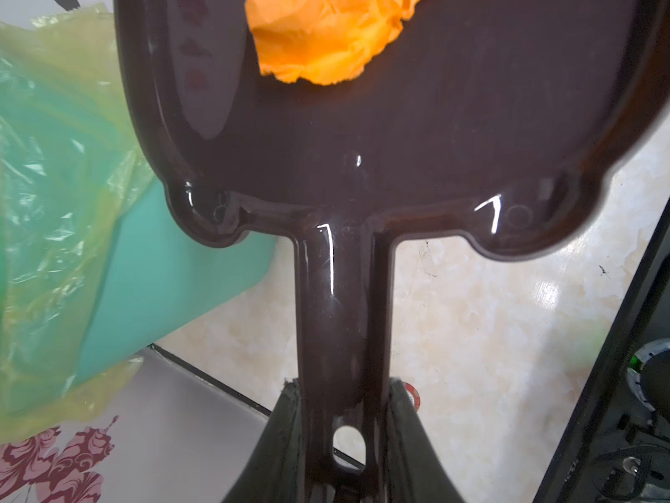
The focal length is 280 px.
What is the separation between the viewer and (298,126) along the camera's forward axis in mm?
88

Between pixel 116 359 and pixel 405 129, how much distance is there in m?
0.243

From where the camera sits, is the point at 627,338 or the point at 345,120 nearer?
the point at 345,120

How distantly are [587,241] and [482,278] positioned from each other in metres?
0.096

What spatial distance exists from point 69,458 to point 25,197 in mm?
433

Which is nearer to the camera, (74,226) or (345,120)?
(345,120)

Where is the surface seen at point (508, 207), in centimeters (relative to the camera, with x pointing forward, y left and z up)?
(7.5, -4.7, 1.1)

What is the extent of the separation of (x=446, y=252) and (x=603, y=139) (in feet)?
0.797

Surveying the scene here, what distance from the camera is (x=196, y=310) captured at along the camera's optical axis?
0.885ft

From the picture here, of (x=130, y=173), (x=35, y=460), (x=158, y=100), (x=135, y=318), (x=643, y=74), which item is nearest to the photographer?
(x=643, y=74)

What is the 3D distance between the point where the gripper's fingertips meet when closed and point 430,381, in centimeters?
28.4

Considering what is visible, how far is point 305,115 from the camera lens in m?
0.088

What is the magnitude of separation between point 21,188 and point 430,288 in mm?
323

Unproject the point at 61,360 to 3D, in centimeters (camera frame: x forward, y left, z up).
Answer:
(16.1, 15.3, -5.7)

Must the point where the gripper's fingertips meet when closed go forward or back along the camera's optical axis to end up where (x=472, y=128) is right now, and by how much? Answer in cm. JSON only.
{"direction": "back", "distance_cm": 1.7}

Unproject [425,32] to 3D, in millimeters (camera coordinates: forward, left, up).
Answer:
(78, -26, 58)

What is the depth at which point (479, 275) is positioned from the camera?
0.988 feet

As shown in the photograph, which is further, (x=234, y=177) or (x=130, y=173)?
(x=130, y=173)

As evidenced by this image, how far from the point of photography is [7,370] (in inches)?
5.48

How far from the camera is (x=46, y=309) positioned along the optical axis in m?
0.143

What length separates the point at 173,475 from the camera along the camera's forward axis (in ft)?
1.307

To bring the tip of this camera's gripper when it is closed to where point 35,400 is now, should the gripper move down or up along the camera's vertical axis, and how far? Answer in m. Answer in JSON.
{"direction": "down", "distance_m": 0.028}

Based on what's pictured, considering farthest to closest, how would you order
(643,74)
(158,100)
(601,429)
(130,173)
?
(601,429) → (130,173) → (158,100) → (643,74)

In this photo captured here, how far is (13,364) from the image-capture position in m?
0.140

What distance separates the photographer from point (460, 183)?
0.255 feet

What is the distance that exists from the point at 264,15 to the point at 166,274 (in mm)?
189

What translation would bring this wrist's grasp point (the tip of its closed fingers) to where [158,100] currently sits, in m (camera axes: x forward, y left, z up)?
(0.001, 0.061, 0.097)
